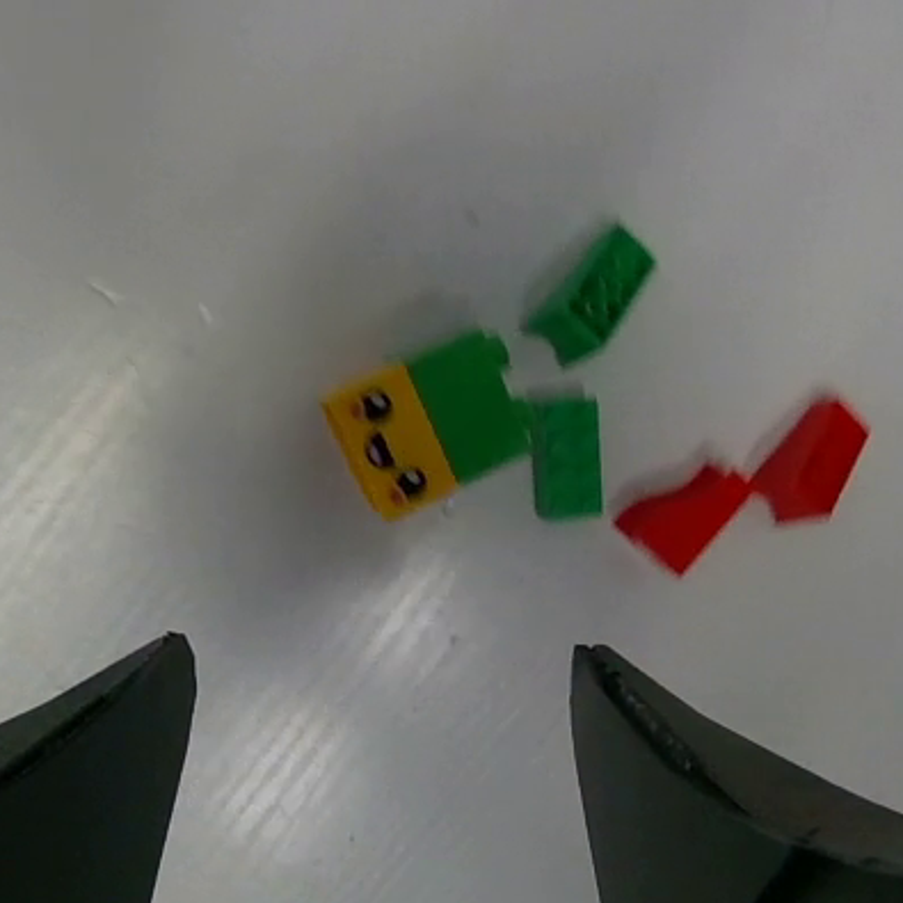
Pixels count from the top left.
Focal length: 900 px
Does the red lego @ (675,524) come after or before the image centre in a left-to-right scan?
Answer:
After
With y measured upward from the image's bottom edge, which of the green brick @ (584,314) or the red lego @ (675,524) comes first when sorting by y ascending?
Answer:
The red lego
If the image centre were the origin and the x-axis pointed left, would the red lego @ (675,524)'s x value be negative or positive?
Answer:
Negative
